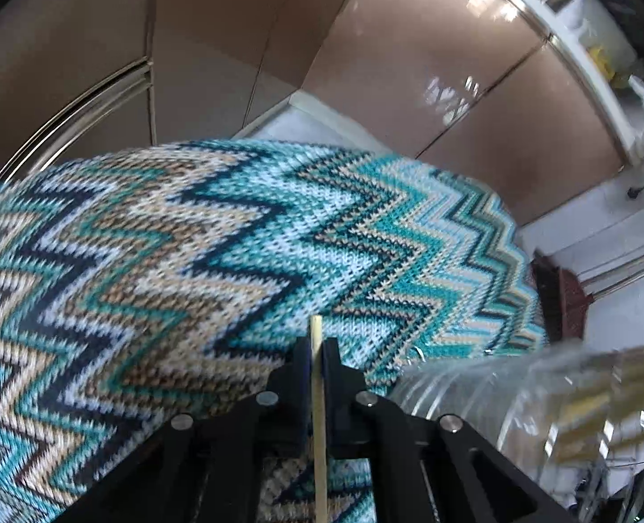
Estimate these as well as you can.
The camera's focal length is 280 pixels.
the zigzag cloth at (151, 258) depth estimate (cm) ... 10.6
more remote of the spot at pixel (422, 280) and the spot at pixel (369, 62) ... spot at pixel (369, 62)
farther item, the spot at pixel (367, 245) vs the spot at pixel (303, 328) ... spot at pixel (367, 245)
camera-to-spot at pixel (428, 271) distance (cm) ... 17.6
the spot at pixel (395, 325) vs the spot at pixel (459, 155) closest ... spot at pixel (395, 325)
